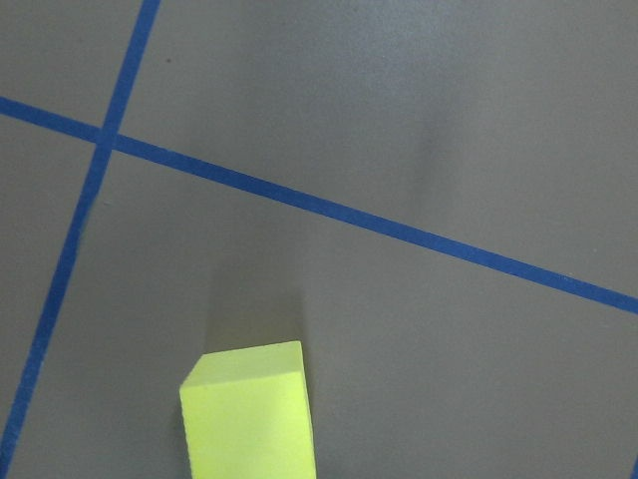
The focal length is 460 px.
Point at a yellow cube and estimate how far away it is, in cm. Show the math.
Location: (244, 396)
Edge pixels: (185, 425), (308, 409)
Size in pixels = √((308 - 185)² + (425 - 409)²) = 124 px
Actual size ≈ 6.2 cm
Depth = focal length × actual size / size in pixels = 460 × 6.2 / 124 = 23.0 cm
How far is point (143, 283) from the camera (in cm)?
28.4
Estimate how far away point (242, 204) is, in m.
0.287
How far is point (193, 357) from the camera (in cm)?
28.8
